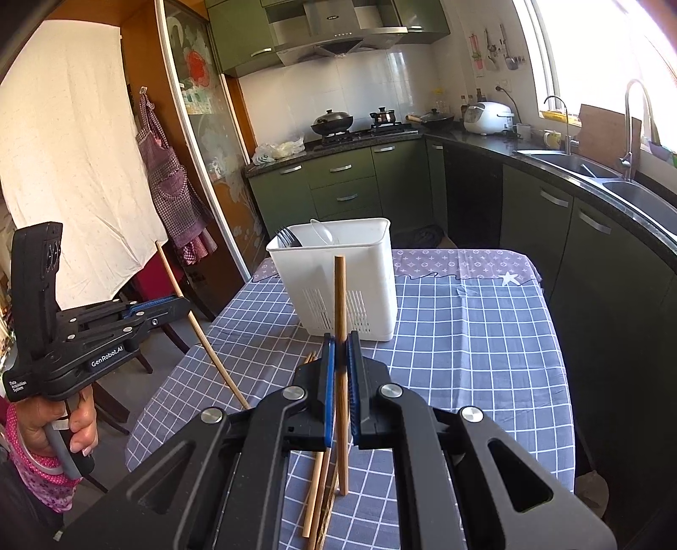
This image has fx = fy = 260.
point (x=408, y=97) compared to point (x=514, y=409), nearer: point (x=514, y=409)
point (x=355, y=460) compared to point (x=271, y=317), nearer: point (x=355, y=460)
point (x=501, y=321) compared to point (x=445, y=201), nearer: point (x=501, y=321)
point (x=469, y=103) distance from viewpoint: 1436 millimeters
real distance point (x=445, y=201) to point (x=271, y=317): 1532 millimeters
